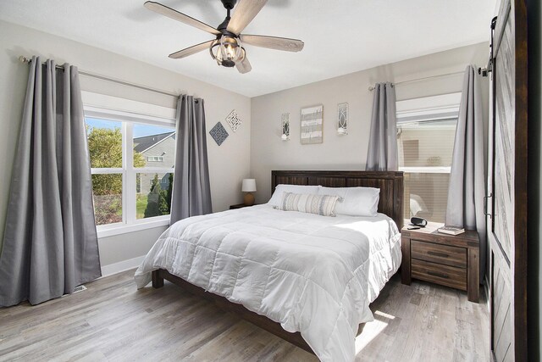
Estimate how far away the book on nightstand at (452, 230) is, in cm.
265.4
